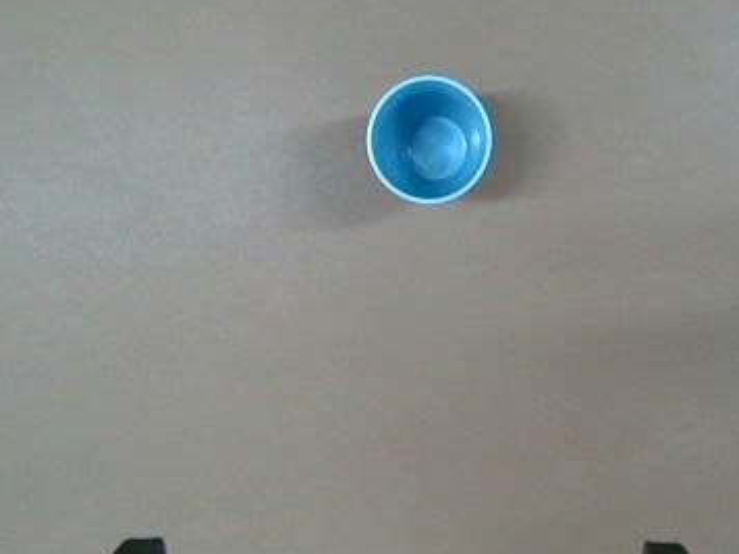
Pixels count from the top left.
the spot at pixel (x=90, y=542) z distance from camera (inches): 25.6
distance camera to the spot at pixel (x=505, y=160) (inches): 23.4
Euclidean distance the spot at pixel (x=632, y=480) to the spot at pixel (x=11, y=179) (inches): 20.6
the spot at pixel (x=632, y=480) depth from viewpoint (inches): 23.9
